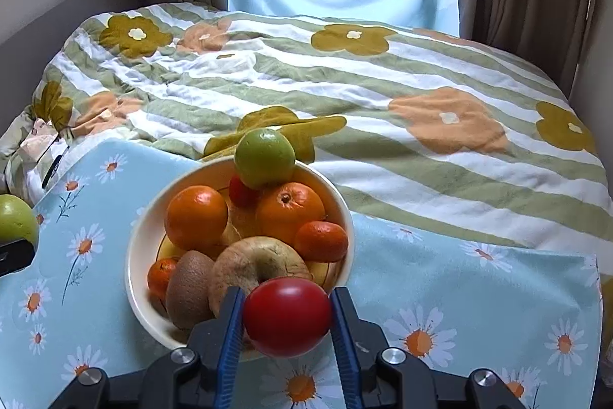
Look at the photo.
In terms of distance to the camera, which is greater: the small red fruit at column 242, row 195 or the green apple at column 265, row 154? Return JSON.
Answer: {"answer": "small red fruit"}
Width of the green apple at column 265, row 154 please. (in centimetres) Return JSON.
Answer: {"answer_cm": 5}
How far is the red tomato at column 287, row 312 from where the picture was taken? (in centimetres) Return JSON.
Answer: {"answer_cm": 11}
